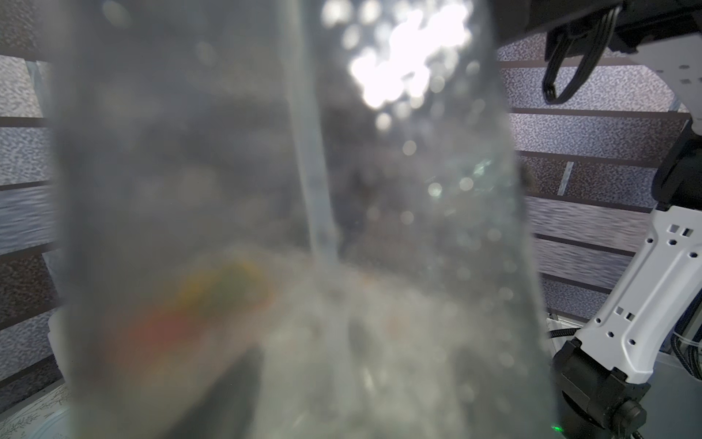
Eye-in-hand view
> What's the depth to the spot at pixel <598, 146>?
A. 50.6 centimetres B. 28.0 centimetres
A.
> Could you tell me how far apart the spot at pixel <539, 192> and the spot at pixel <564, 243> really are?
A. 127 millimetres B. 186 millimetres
A.
